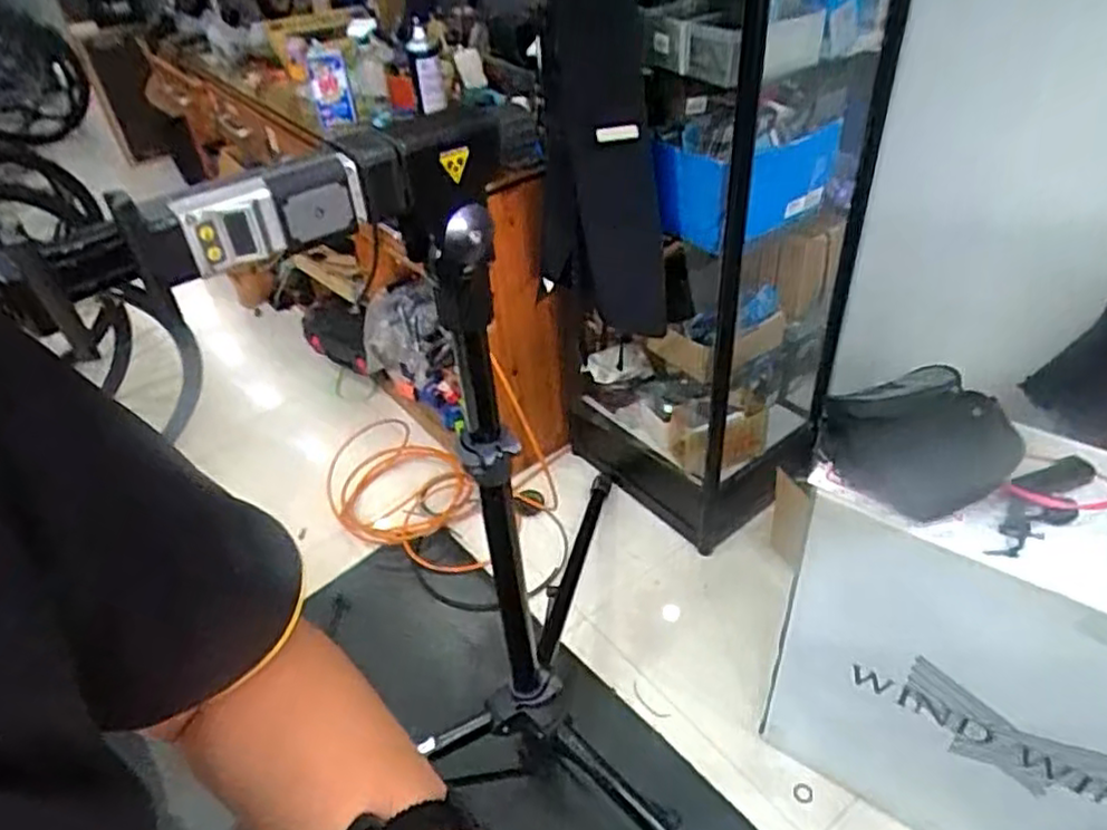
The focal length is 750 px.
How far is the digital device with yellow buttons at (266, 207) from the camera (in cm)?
57.0
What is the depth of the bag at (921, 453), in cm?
97.8
